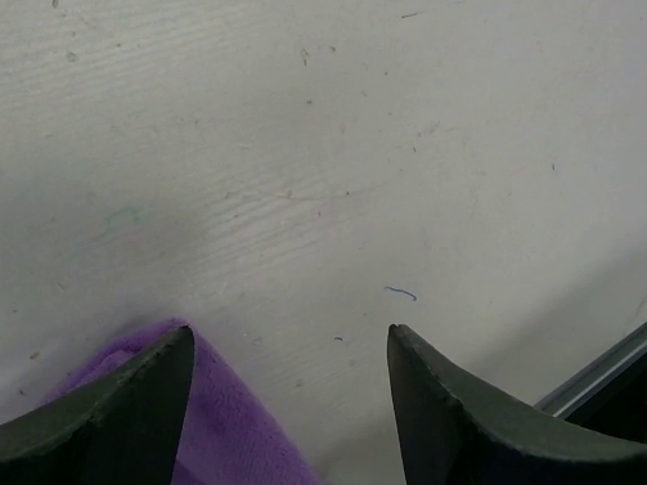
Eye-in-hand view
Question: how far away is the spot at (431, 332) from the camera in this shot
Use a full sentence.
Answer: Measured from the camera, the spot at (431, 332) is 30 cm away.

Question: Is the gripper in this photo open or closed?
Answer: The gripper is open.

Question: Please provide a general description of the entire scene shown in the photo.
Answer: The photo shows a pale, flat surface marked with small specks, scuffs and a few stray bits of thread or fibre. A soft purple fabric lies at the lower left, partly hidden behind one of two dark gripper fingers. At the lower right, the surface ends at a metallic-looking edge beside a dark area.

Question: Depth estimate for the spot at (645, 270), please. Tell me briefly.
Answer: The camera depth at the spot at (645, 270) is 40 cm.

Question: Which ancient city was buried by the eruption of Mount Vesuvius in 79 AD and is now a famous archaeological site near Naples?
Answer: The city was Pompeii.

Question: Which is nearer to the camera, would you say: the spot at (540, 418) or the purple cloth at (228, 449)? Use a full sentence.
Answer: For the spot at (540, 418) versus the purple cloth at (228, 449), closer to the camera is the spot at (540, 418).

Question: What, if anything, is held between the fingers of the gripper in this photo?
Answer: Nothing is held between them.

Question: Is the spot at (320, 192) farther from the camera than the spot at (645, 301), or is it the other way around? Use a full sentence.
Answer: Between the spot at (645, 301) and the spot at (320, 192), the one that lies farther from the camera is the spot at (645, 301).

